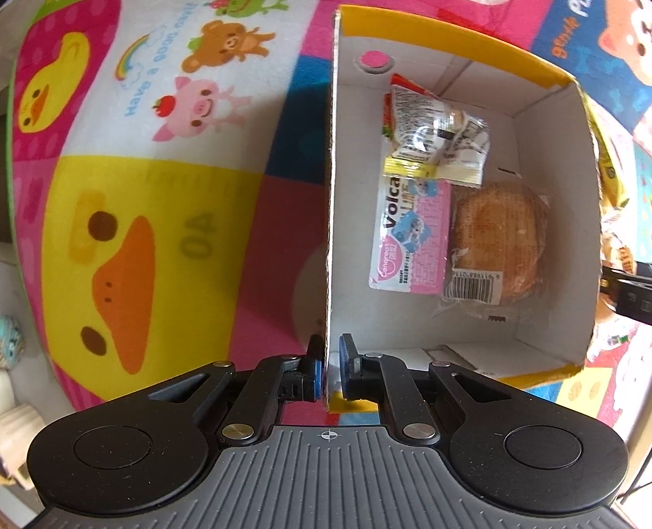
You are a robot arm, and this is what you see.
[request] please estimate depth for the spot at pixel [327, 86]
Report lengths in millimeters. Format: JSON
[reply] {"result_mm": 186}
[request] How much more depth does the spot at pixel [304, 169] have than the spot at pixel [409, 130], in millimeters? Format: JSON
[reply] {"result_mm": 38}
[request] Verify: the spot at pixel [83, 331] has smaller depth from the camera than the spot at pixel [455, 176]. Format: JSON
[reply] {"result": false}
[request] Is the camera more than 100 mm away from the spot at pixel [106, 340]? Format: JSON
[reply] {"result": true}
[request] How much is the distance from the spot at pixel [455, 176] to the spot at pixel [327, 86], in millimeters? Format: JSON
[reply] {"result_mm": 107}
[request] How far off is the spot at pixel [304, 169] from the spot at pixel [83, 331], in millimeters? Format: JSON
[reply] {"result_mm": 207}
